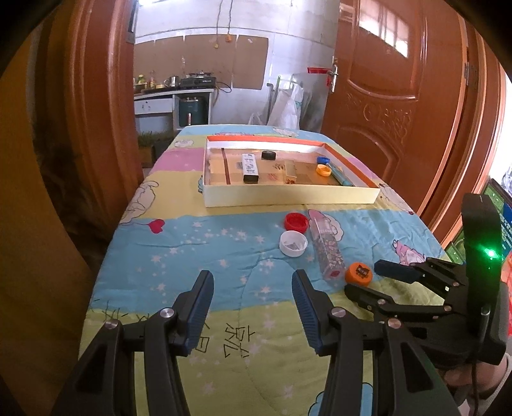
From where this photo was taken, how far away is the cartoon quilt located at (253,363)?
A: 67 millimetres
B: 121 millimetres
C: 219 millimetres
B
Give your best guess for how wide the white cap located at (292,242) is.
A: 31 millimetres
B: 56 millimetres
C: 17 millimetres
A
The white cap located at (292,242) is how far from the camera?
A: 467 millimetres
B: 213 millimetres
B
